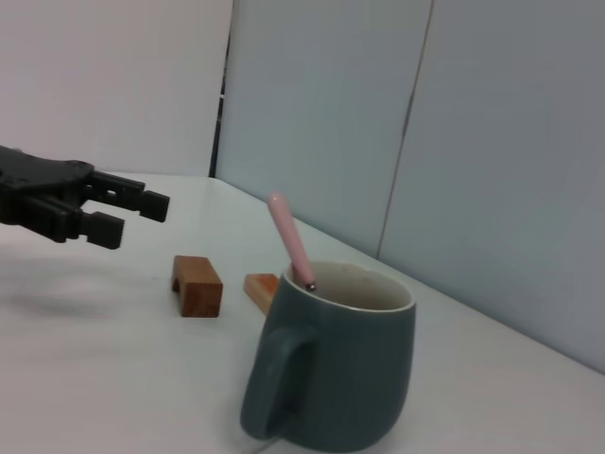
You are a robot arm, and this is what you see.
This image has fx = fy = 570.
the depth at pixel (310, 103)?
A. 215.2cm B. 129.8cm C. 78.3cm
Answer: C
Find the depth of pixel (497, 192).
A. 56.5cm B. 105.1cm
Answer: A
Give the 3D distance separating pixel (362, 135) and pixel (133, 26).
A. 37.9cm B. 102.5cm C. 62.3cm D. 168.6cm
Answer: A
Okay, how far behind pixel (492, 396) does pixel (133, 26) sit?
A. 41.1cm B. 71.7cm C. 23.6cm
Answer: A
